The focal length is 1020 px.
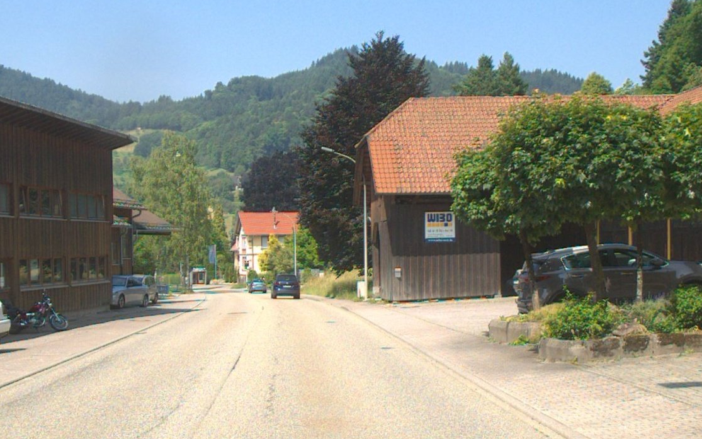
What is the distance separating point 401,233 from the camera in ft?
145

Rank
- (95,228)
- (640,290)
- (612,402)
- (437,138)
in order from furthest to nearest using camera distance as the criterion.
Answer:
(437,138)
(95,228)
(640,290)
(612,402)

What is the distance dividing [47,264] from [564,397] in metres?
34.7

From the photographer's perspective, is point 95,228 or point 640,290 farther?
point 95,228

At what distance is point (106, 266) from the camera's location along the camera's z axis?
140 feet

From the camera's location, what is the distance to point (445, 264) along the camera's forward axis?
44381 millimetres

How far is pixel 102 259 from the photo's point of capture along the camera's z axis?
140ft

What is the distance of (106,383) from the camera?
49.1 ft

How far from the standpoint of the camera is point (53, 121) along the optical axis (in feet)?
115

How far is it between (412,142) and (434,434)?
36437mm

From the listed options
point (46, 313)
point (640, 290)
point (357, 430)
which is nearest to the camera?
point (357, 430)

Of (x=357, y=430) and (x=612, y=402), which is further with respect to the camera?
(x=612, y=402)

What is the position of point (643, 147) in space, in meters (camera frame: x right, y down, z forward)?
(4.34, -1.02, 15.35)

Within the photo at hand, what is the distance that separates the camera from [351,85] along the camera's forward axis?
59.1 meters

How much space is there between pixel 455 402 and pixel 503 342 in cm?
750

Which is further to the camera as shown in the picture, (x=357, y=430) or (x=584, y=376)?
(x=584, y=376)

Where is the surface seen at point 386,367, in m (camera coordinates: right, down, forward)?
(0.60, 2.37, 17.02)

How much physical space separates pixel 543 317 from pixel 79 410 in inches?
423

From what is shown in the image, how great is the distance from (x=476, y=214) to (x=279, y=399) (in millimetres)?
8416

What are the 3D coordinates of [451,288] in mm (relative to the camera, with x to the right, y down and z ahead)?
(4359, 2839, 44353)

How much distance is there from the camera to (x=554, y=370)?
14873 mm

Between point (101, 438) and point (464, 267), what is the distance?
3561cm

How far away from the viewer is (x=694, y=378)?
12.7m
